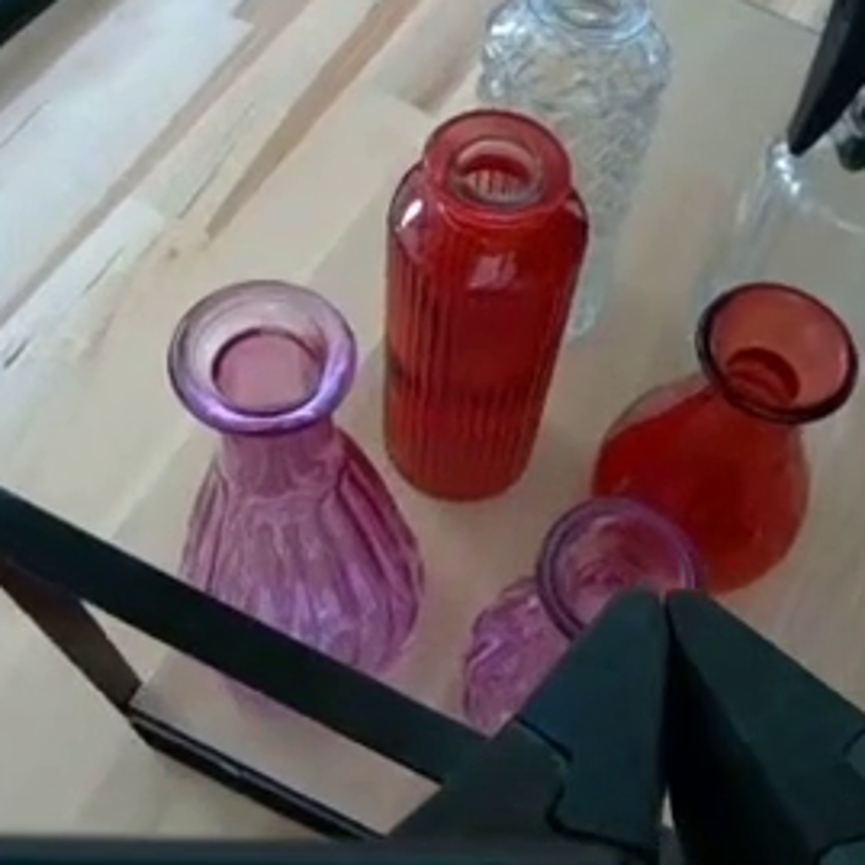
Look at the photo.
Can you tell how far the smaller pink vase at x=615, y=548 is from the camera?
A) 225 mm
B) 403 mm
A

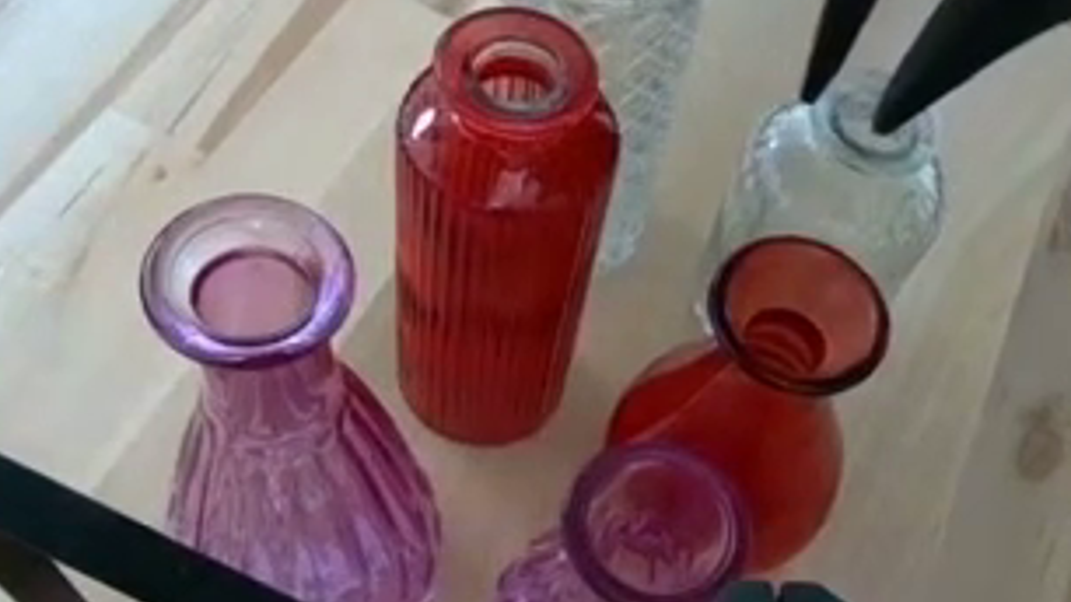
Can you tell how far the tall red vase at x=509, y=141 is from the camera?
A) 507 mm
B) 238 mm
B

